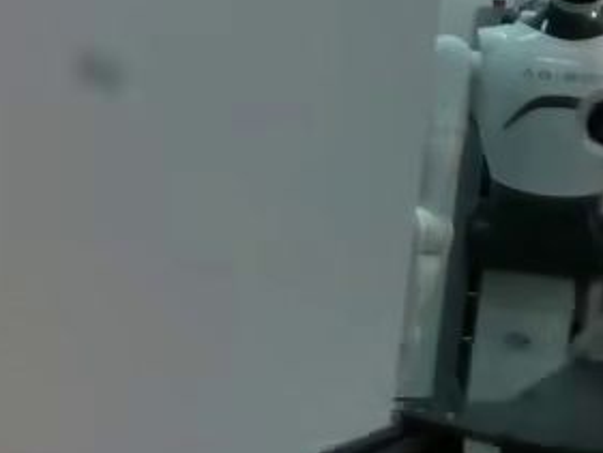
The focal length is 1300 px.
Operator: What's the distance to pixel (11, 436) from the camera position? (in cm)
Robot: 79.7
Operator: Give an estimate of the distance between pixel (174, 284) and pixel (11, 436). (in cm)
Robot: 13.9
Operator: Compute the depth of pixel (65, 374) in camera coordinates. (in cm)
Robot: 79.2
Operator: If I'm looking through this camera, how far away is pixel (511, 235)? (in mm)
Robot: 2315
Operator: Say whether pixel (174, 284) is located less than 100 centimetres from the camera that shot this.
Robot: Yes.
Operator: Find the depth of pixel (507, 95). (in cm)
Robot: 226.7
